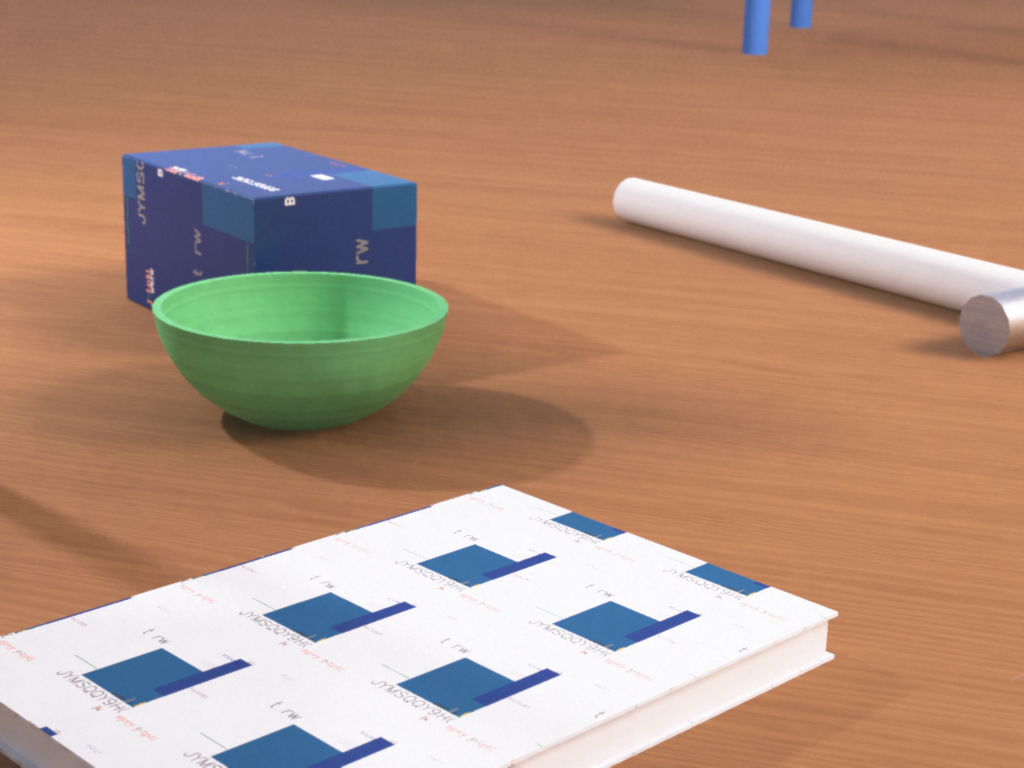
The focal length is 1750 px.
[request] Answer this for the image: the bowl at (300, 368) closer to the camera than the spot at pixel (309, 617)? Return JSON.
[reply] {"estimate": false}
[request] How much greater is the camera distance to the box at (260, 217) than to the spot at pixel (620, 587), in cm? Return JSON.
[reply] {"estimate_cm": 23}
[request] Estimate the distance that separates the bowl at (300, 368) and the box at (260, 217). In cm, please. Return JSON.
[reply] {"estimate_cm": 12}
[request] Is the spot at pixel (166, 325) more remote from the camera than the spot at pixel (602, 577)? Return JSON.
[reply] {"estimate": true}
